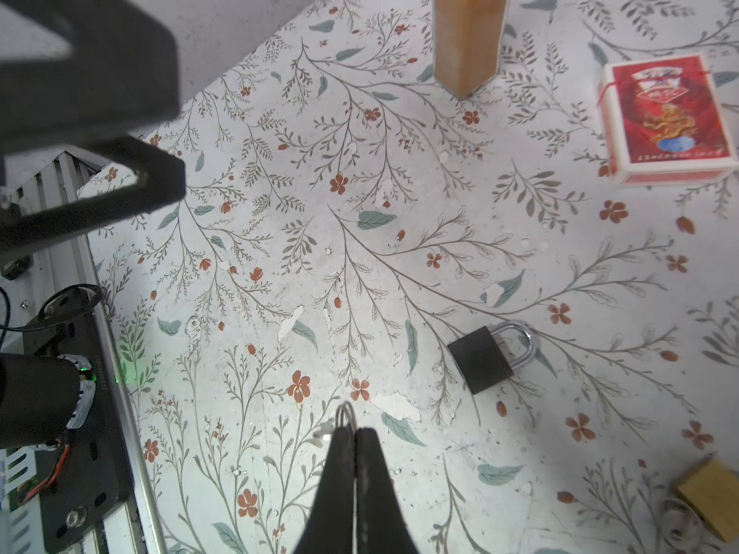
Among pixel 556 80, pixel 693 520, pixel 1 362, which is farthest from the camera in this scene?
pixel 556 80

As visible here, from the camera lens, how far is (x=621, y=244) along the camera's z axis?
0.213 meters

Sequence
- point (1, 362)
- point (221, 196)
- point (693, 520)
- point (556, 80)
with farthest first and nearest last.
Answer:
point (221, 196) → point (556, 80) → point (1, 362) → point (693, 520)

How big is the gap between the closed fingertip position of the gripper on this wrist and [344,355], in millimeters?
134

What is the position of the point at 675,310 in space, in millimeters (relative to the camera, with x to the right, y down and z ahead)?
(184, 19, 195)

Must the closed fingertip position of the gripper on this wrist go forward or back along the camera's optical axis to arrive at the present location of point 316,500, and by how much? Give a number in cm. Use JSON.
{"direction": "back", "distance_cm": 2.9}

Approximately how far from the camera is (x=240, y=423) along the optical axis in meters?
0.229

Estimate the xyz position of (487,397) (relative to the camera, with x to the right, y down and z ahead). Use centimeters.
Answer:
(7.4, 7.1, 20.1)

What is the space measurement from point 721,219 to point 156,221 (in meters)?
0.459

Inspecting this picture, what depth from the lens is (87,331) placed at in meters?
0.273

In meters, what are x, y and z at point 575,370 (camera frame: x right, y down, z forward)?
(0.125, 0.053, 0.196)

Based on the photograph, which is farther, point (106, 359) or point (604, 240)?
point (106, 359)

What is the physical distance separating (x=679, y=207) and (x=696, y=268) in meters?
0.041

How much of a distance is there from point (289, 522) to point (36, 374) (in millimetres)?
208

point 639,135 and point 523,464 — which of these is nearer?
point 523,464

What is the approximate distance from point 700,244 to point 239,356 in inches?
12.80

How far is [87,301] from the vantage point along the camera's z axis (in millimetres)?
289

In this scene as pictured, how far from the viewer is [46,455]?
0.788ft

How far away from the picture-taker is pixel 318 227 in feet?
0.877

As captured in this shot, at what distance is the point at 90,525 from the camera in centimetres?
21.7

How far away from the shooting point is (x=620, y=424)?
0.183m

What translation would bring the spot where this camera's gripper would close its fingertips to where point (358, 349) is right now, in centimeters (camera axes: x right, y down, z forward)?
(-0.4, 0.1, 13.2)

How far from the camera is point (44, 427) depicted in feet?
0.718

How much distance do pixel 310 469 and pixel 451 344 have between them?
122mm

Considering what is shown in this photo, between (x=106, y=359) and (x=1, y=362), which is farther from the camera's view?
(x=106, y=359)

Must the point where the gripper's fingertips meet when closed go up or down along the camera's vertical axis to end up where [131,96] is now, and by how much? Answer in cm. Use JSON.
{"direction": "up", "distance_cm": 7.8}

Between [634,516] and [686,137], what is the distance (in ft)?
0.704
